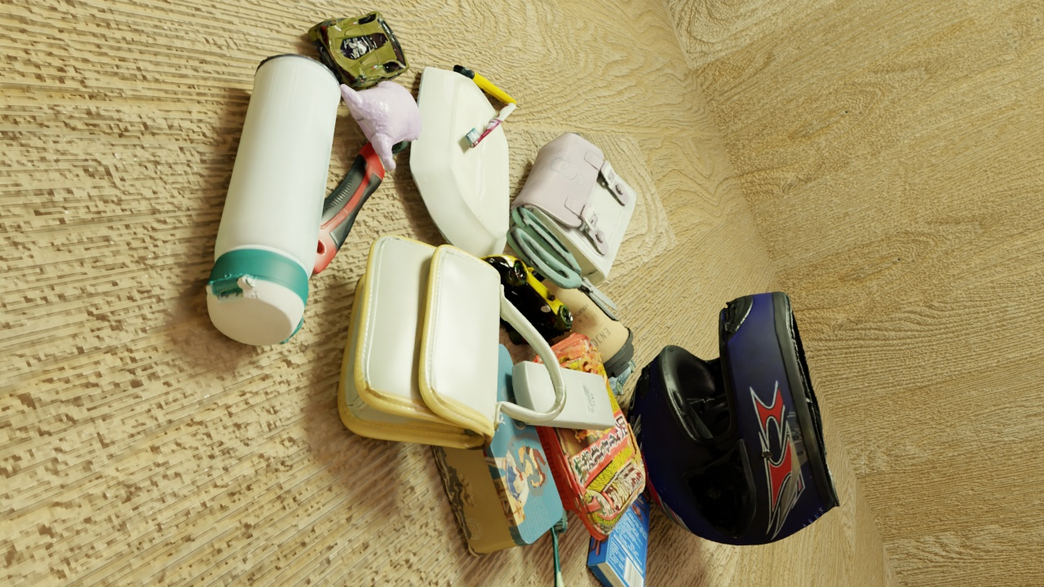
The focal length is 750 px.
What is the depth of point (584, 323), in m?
0.84
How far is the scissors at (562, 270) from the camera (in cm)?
82.7
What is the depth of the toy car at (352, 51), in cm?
73.0
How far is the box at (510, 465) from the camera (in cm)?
65.9
